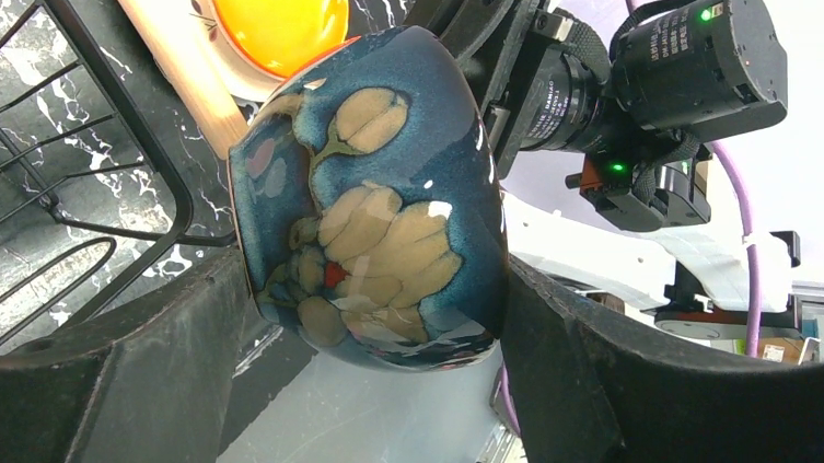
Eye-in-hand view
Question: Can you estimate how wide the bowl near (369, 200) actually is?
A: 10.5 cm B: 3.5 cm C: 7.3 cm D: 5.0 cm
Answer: C

